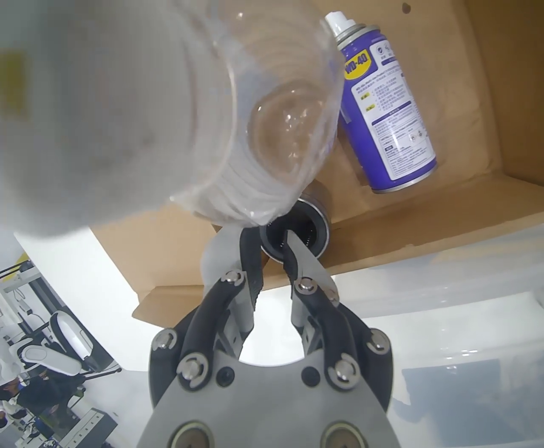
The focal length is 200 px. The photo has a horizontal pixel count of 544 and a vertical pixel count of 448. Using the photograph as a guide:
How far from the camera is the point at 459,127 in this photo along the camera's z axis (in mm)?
137

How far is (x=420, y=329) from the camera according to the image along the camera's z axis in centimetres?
21.4

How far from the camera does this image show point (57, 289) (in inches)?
17.70

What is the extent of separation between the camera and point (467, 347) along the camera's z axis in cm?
20.6

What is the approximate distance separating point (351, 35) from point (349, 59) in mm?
13

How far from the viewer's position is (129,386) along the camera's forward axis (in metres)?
2.585

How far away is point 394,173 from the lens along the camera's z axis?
0.411ft

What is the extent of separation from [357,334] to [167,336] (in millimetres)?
71

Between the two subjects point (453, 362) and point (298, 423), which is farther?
point (453, 362)

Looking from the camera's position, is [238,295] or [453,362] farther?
[453,362]

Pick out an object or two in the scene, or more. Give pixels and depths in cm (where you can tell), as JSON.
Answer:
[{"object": "clear ribbed hose", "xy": [255, 126]}, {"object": "blue spray can", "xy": [383, 115], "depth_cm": 11.5}, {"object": "black ring bearing", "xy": [313, 238]}]

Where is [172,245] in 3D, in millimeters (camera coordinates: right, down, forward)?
(-95, 11, 200)

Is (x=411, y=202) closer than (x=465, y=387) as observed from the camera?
Yes

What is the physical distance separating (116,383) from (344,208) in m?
4.058

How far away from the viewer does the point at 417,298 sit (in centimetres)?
20.1

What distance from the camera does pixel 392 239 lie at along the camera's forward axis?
0.135 meters

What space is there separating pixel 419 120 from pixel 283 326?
0.259 metres

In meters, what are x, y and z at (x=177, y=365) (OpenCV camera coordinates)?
(-0.031, 0.044, 0.066)
